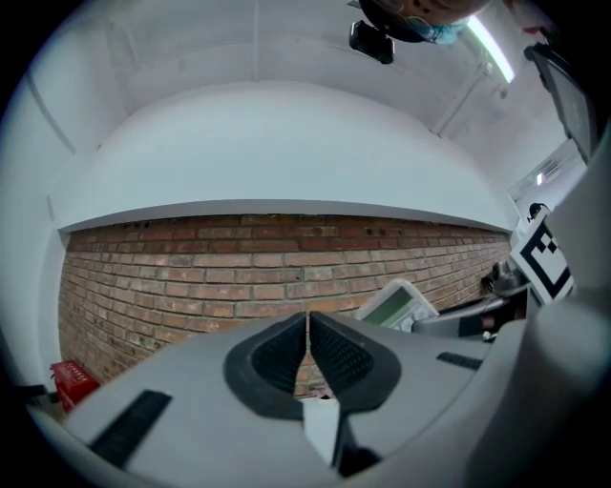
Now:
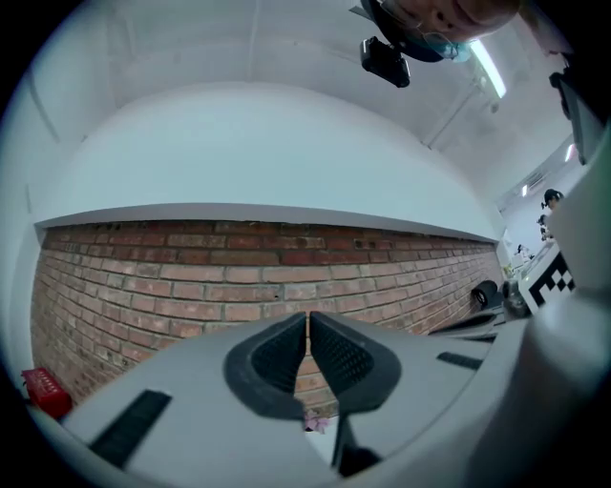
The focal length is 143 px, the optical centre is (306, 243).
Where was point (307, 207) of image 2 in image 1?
[322, 199]
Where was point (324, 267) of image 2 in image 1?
[338, 252]
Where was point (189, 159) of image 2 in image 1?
[214, 161]
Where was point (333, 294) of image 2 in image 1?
[347, 276]
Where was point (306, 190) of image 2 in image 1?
[321, 184]
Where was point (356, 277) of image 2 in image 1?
[367, 262]
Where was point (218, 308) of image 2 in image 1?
[247, 289]
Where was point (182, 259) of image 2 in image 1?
[213, 249]
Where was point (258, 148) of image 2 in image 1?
[275, 148]
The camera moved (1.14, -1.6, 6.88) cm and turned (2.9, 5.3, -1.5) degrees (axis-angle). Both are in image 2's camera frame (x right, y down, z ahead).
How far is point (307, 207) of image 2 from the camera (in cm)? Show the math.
In image 1: (322, 199)
Lens distortion: small
With the camera's turn undone = (322, 199) rotated by (-2.9, -5.3, 1.5) degrees = (310, 207)
Shift in x = 310 - 307 = 3 px, too small to triangulate
Estimated depth ≈ 41.0 cm
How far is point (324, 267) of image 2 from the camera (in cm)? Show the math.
In image 1: (338, 252)
Lens distortion: small
With the camera's turn undone = (338, 252) rotated by (-2.9, -5.3, 1.5) degrees = (324, 260)
Shift in y = 260 - 267 = -7 px, too small to triangulate
Estimated depth ≈ 50.0 cm
